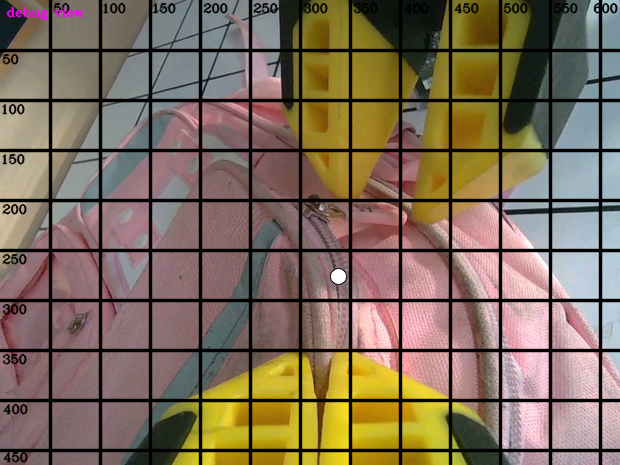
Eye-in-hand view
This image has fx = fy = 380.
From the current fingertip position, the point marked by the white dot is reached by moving one centimetre right, one centimetre up and two centimetres forward.
